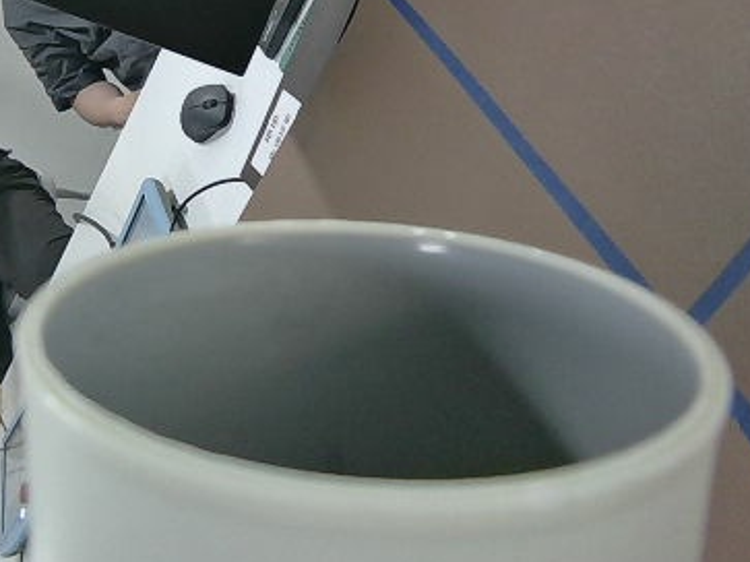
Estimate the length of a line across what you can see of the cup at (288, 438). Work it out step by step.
Physical size: about 7.4 cm
Edge pixels: (27, 438), (717, 438)
Size in the image = 717 - 27 = 690 px
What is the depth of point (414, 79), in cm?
65.0
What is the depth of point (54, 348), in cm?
12.8
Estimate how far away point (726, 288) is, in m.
0.40
